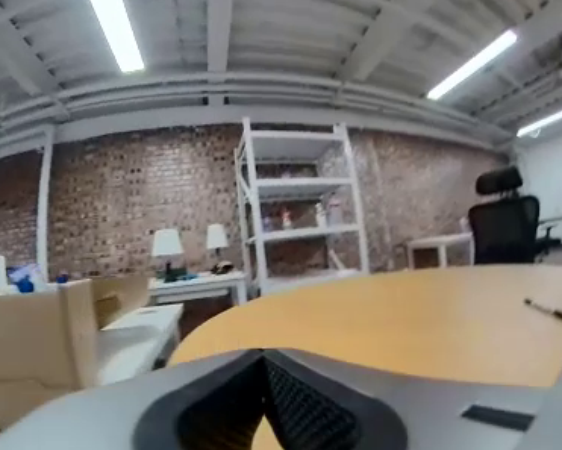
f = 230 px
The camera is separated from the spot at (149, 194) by 2.08 m.
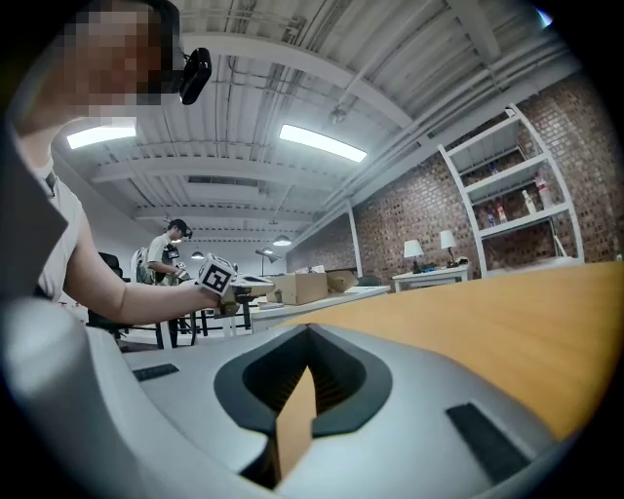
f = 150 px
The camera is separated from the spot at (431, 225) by 1.77 m.
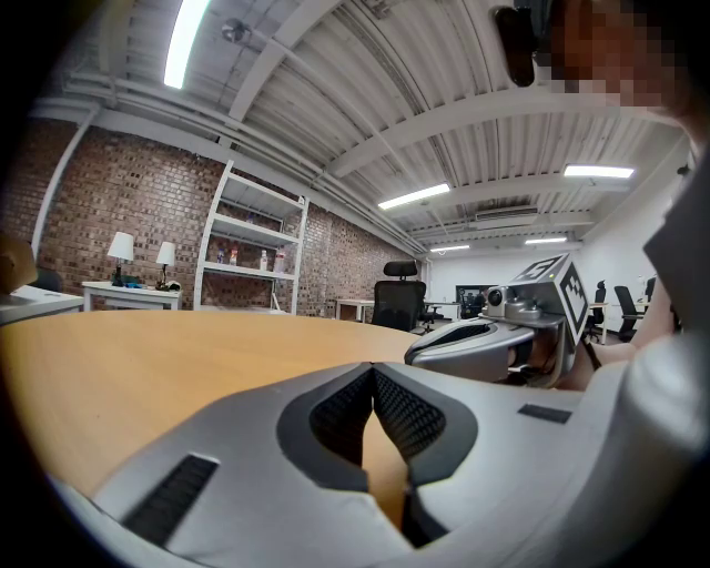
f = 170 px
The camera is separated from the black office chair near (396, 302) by 1.52 m.
